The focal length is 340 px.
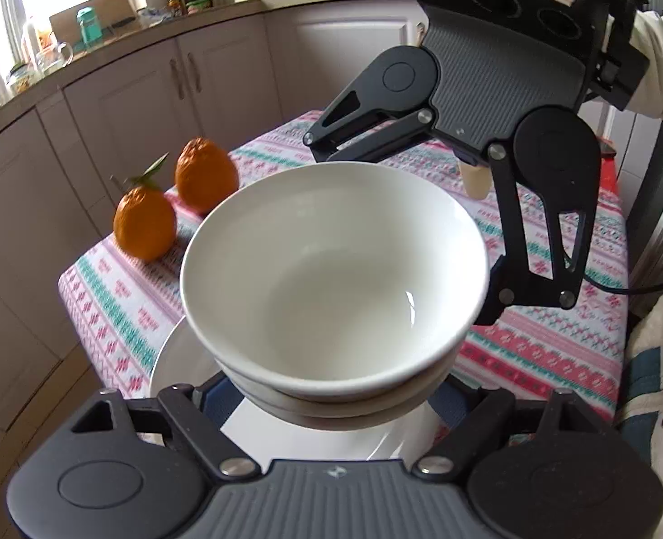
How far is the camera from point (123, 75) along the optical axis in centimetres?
69.9

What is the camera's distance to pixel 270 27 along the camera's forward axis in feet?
3.272

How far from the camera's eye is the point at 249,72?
1.056 m

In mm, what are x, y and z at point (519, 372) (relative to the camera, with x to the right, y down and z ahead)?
(140, 75, 213)

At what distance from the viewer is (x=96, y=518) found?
3.4cm

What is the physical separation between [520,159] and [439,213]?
1.74 inches

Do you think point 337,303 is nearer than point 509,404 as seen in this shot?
No

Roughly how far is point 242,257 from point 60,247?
0.944m

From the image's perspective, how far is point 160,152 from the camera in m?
0.920

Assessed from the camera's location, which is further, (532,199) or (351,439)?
(532,199)

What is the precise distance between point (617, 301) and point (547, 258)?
8.8 centimetres

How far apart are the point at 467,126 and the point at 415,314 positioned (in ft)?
0.288

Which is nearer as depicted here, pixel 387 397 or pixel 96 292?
pixel 387 397

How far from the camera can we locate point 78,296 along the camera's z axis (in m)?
0.324

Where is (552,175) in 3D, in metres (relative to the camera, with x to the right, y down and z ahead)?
(0.091, -0.040, 0.114)

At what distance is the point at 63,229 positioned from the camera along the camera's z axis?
0.725m

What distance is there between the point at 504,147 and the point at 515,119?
1.5cm

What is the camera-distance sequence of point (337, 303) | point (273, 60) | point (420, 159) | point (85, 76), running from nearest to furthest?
point (337, 303) → point (420, 159) → point (85, 76) → point (273, 60)

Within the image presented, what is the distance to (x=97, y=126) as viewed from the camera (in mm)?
706

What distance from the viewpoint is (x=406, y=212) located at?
5.87 inches

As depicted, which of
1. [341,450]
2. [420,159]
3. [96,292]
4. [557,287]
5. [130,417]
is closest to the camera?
[130,417]

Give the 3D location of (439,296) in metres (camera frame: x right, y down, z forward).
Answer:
(0.044, 0.011, 0.130)

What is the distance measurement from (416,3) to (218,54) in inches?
25.48
